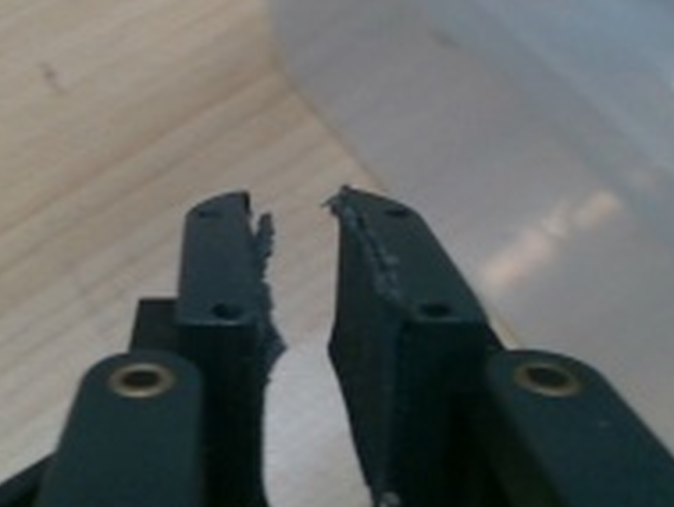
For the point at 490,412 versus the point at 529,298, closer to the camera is the point at 490,412.
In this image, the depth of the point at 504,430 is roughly 0.072 m.
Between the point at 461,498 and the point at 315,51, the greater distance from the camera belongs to the point at 315,51.
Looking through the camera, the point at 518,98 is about 0.227 m away.
